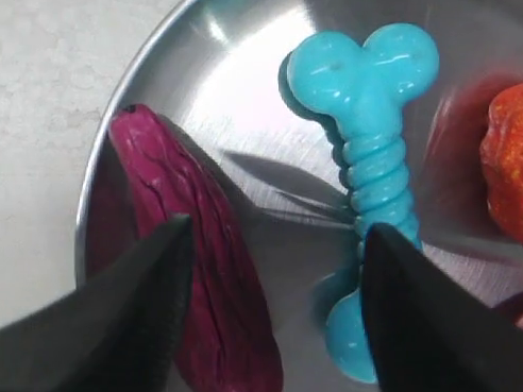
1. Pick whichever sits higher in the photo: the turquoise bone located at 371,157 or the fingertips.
the turquoise bone located at 371,157
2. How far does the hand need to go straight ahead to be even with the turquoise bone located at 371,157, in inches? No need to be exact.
3 inches
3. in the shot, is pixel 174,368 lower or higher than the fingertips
lower
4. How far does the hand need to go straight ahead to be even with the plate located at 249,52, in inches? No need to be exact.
4 inches
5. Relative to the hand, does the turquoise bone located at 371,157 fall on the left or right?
right
